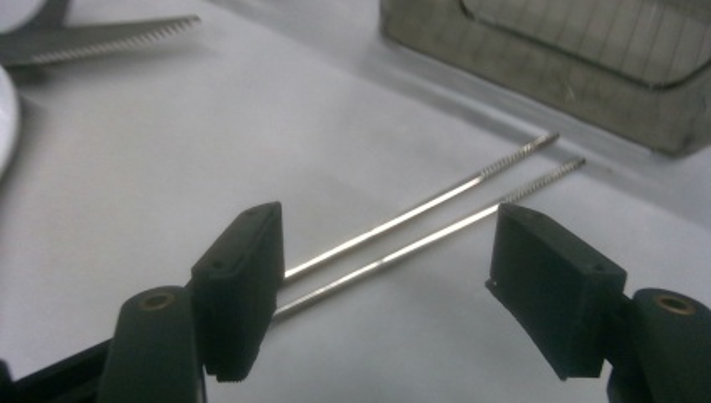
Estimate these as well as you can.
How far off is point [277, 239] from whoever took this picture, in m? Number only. 0.087
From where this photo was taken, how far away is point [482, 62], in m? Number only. 0.165
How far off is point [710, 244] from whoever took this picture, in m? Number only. 0.148
